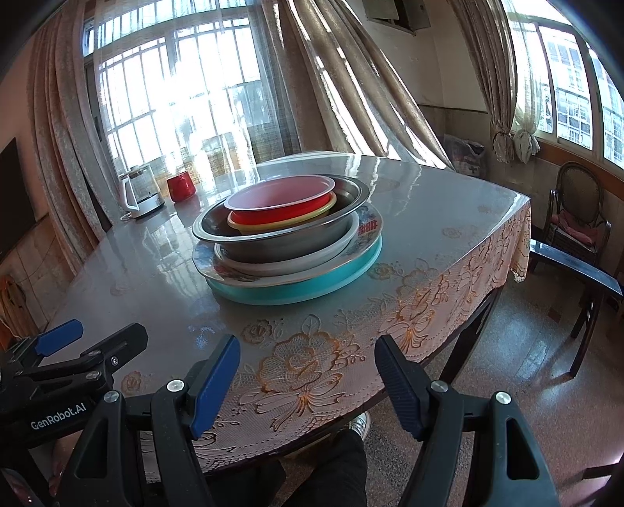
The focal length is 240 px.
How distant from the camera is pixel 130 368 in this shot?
0.164m

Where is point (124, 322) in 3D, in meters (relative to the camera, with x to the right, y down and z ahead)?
(-0.216, 0.060, 0.219)

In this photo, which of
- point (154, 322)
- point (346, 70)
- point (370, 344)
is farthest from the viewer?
point (346, 70)

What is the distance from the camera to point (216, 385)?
82mm

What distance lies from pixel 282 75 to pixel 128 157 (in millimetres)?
1058

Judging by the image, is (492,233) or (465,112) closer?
(492,233)

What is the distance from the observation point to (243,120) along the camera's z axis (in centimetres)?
107.3

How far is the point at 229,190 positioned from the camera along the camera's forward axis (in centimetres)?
63.2

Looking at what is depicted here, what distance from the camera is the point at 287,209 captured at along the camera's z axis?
194 mm

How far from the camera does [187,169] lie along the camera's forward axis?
1.085m

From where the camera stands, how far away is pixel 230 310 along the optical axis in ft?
0.697

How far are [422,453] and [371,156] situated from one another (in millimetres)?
814

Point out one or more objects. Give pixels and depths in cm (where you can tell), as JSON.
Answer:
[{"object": "patterned plate", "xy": [366, 230], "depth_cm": 22.0}, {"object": "steel bowl", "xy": [288, 241], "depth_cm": 18.3}, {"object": "chair", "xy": [577, 218]}, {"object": "teal plate", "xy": [312, 288], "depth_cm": 18.7}, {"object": "dark bench", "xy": [577, 273]}, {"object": "white dish", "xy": [312, 259], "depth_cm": 18.8}]

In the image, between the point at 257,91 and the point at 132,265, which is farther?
the point at 257,91

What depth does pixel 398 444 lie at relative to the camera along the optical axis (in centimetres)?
67.9

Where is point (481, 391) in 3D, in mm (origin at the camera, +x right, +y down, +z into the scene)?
(774, 528, 752)

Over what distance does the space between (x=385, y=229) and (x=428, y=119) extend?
2.225 metres

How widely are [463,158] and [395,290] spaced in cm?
218.8
